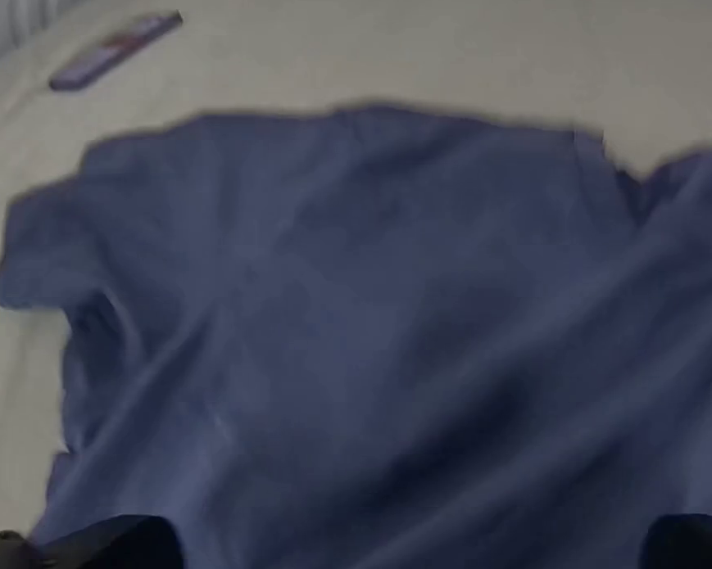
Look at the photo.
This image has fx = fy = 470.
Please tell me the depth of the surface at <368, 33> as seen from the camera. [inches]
14.9
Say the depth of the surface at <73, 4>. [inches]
31.2
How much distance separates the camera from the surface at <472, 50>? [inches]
13.4
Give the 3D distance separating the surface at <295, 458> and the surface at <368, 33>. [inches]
14.3
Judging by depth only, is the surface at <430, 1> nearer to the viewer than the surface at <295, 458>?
No.
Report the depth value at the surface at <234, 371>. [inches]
6.8
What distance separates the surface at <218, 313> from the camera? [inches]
7.6
